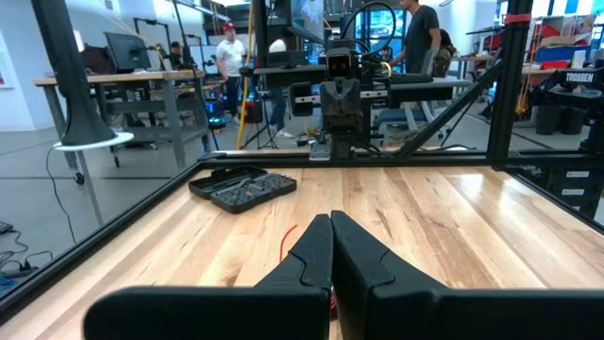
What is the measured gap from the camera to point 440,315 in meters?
0.04

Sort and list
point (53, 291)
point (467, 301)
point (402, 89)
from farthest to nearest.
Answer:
point (402, 89) > point (53, 291) > point (467, 301)

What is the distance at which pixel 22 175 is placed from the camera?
320.9 cm

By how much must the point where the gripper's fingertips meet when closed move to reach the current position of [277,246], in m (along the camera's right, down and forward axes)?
(-0.049, 0.088, 0.338)

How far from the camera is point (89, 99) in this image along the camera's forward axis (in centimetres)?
171.5

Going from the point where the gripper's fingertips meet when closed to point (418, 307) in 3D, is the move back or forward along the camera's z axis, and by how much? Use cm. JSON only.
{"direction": "back", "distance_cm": 6.6}

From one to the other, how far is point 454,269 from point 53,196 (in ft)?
10.98

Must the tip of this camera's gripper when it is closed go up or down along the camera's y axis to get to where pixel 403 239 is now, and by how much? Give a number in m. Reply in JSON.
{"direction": "down", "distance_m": 0.078}

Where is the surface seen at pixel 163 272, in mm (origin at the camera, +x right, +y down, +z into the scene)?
(-185, 131, 399)

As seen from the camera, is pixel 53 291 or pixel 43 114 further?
pixel 43 114

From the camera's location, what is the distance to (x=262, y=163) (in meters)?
0.79

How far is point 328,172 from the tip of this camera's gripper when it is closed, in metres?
0.63

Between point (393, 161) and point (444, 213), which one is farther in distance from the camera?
point (393, 161)

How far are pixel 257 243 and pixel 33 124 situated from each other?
239.22 inches

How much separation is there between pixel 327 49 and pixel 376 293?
2.159ft

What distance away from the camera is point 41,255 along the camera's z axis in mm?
1830

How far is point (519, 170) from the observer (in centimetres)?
68.3

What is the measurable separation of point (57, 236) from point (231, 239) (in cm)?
224.1

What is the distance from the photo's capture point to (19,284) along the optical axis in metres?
0.36

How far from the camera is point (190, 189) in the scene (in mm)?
659

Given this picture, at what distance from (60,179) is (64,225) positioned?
48.22 inches

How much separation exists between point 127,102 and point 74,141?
186.3cm

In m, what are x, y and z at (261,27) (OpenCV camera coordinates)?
(-0.153, -0.521, 1.095)

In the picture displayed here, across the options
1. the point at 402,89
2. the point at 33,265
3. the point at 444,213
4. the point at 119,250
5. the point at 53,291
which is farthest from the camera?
the point at 33,265

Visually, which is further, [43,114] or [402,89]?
[43,114]

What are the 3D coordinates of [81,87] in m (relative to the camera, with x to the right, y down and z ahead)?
(-1.236, -0.474, 1.677)

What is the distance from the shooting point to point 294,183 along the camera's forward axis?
0.63 metres
